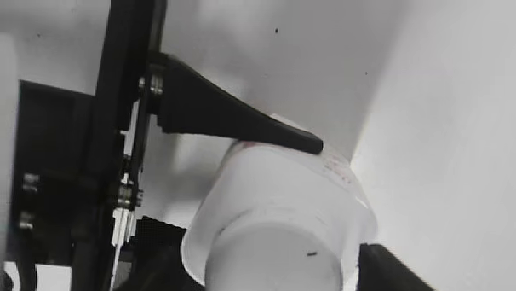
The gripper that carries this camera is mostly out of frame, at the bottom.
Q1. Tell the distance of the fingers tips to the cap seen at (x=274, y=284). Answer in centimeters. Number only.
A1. 1.0

